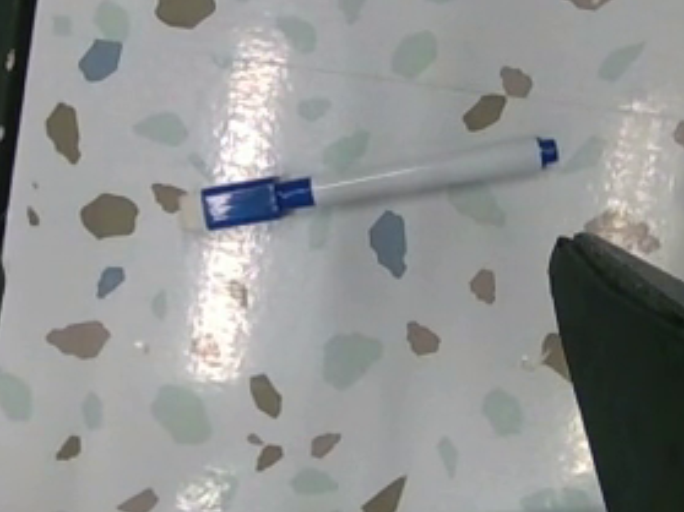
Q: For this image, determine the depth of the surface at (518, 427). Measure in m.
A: 0.295 metres
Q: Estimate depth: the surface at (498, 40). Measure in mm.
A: 283 millimetres
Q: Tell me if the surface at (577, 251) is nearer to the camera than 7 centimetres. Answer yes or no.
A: no
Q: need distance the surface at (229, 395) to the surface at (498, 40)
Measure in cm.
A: 13.6 centimetres
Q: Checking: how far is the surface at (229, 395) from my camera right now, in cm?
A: 30.5 centimetres
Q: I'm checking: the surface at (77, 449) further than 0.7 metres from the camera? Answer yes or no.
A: no
